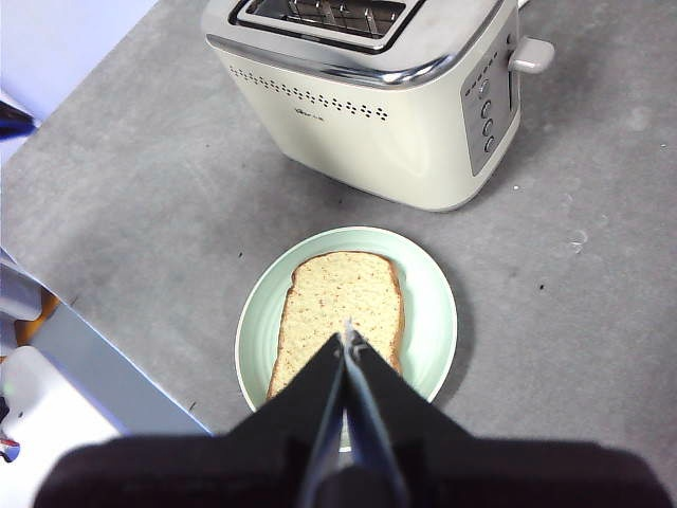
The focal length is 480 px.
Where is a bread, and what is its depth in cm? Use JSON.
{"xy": [340, 286], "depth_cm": 43.0}
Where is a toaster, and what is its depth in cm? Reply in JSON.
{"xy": [391, 95], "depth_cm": 32.8}
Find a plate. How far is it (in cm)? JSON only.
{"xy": [428, 338], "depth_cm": 39.9}
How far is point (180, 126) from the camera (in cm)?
65.7
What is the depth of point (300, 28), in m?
0.366
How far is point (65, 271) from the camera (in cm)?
59.4
